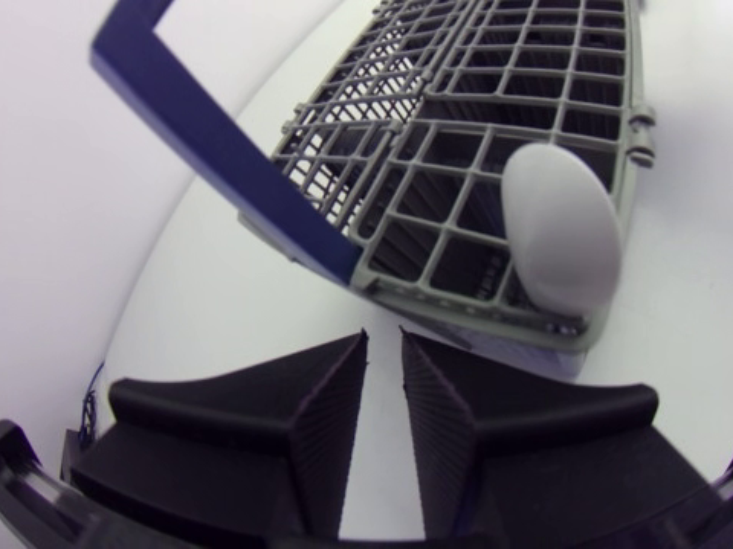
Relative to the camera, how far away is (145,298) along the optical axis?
1.624 ft

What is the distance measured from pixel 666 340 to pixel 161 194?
0.687 meters

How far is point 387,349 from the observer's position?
0.223 m

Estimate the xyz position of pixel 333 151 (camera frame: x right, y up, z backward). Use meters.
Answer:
(-0.014, 0.051, -0.136)

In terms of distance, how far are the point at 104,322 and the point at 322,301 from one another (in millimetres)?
555

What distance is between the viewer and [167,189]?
0.536 metres

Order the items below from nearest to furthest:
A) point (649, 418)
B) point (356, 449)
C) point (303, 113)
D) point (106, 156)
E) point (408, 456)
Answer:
point (649, 418) < point (303, 113) < point (408, 456) < point (356, 449) < point (106, 156)

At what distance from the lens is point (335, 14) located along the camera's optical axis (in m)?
0.547

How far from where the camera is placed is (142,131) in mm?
461

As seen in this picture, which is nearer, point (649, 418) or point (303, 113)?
point (649, 418)

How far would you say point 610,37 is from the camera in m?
0.086

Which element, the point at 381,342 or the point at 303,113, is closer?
the point at 303,113

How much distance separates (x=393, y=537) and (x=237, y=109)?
65.8 cm

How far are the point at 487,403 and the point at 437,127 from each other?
9.6cm

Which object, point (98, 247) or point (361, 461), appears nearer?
point (361, 461)

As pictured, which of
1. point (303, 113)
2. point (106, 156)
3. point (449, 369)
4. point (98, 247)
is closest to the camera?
point (449, 369)

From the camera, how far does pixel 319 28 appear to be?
54.6 centimetres

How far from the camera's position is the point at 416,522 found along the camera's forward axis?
0.545 ft

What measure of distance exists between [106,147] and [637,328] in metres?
0.686

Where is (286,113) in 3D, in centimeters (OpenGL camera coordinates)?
(-11.6, 22.6, -44.3)

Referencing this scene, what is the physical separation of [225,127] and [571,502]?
0.093 metres

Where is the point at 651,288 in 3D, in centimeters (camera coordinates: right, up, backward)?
(15.4, -1.1, -14.1)

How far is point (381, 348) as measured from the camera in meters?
0.226
